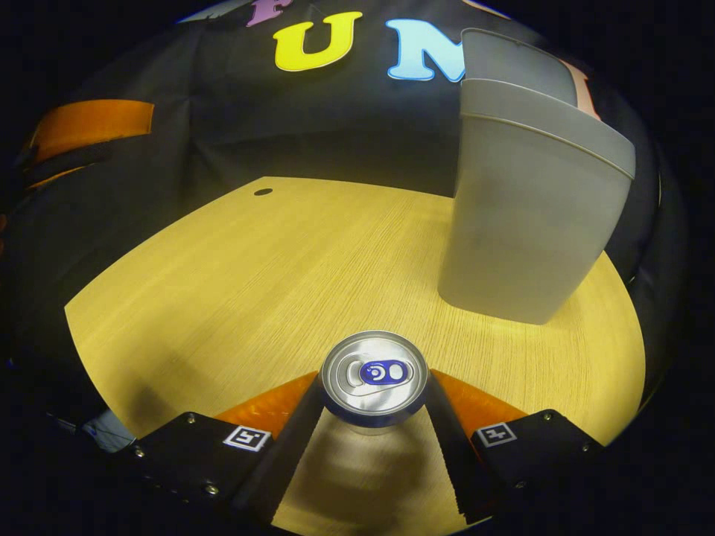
distance from the spot at <215, 284> to the can at <374, 376>? Give it in centimetres.
30.4 cm
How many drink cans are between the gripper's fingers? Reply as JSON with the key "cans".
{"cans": 1}
Depth check: which is nearer the camera, the can at <374, 376> or the surface at <188, 323>?
the can at <374, 376>
Check: the spot at <215, 284> nearer than 50 cm to camera? True or false?
true
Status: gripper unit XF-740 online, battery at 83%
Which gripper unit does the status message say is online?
XF-740
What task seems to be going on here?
Throwing a drink can in the bin
Estimate the camera's range to the bin at <529, 217>. Give it in centimetres.
16.0 cm
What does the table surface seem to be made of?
Light wood or wood-effect laminate
